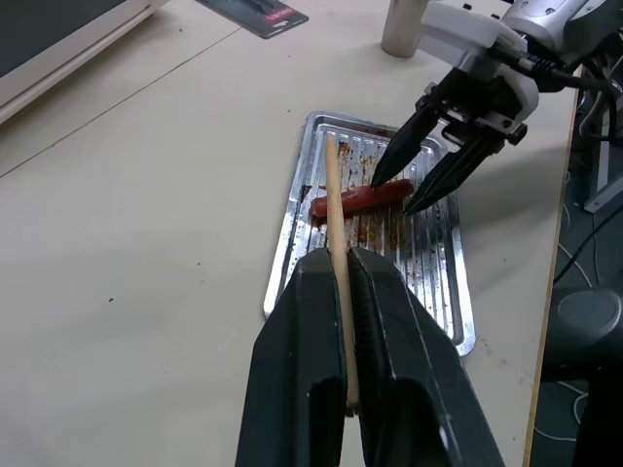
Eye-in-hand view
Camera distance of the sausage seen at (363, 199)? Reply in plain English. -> The camera is 0.306 m from the sausage seen at (363, 199).
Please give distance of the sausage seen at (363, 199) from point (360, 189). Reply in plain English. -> Somewhere around 0.010 m.
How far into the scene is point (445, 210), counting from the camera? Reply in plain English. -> It's roughly 0.323 m from the lens.
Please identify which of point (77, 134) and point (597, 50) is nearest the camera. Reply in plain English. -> Looks like point (597, 50).
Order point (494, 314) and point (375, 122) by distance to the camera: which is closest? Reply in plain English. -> Point (494, 314) sits closer.
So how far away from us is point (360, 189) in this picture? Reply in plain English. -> About 0.310 m.
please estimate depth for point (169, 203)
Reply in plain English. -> Maybe 0.291 m.
